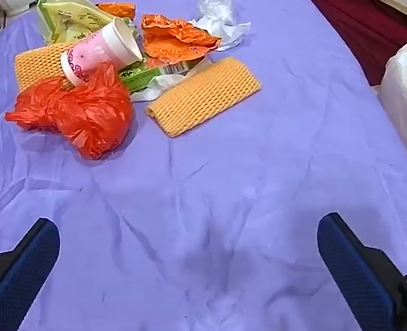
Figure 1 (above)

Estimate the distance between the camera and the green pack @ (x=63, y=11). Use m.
0.342
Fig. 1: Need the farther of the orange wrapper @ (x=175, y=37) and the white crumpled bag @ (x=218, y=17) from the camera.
white crumpled bag
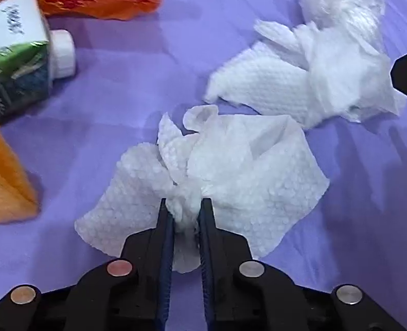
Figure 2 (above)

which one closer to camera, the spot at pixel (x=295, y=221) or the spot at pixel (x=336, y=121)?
spot at pixel (x=295, y=221)
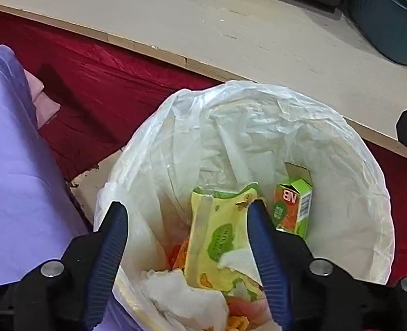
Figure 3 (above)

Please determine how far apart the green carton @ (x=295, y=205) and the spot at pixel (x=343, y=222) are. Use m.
0.059
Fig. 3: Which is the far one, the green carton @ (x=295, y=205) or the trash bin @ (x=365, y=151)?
green carton
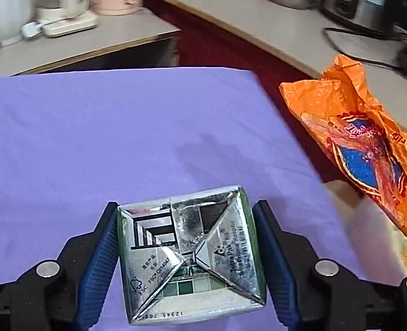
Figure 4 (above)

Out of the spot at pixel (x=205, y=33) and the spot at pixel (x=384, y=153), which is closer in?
spot at pixel (x=384, y=153)
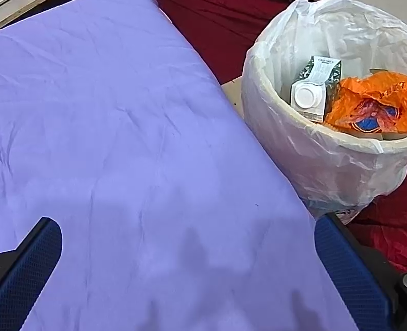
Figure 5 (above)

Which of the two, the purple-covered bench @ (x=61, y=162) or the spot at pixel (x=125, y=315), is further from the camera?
purple-covered bench @ (x=61, y=162)
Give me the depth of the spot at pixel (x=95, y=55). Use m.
0.404
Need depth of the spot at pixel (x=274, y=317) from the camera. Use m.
0.216
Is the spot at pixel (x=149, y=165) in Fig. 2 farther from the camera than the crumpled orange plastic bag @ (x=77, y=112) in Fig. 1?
No.
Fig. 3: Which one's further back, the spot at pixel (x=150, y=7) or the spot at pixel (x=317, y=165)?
spot at pixel (x=150, y=7)
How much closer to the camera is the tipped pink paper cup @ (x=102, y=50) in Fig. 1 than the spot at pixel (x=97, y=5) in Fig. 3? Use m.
0.079
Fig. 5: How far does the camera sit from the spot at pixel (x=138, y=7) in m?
0.475
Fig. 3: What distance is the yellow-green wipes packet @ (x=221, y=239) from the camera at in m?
0.341
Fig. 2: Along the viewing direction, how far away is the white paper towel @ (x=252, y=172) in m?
0.140
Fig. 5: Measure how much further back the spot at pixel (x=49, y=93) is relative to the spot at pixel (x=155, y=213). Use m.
0.096
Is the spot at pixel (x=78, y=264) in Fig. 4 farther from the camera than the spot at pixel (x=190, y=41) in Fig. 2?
No.
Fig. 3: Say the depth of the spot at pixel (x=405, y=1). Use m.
0.281
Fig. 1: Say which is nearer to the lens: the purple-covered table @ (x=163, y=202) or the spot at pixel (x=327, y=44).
purple-covered table @ (x=163, y=202)
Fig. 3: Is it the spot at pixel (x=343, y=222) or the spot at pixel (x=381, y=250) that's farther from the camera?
spot at pixel (x=343, y=222)
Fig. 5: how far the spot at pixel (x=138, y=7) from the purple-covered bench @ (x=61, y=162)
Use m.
0.316
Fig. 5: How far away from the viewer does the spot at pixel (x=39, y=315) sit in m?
0.214
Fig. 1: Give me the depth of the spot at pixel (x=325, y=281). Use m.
0.248
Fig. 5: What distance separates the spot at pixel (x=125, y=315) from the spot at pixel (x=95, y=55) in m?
0.339
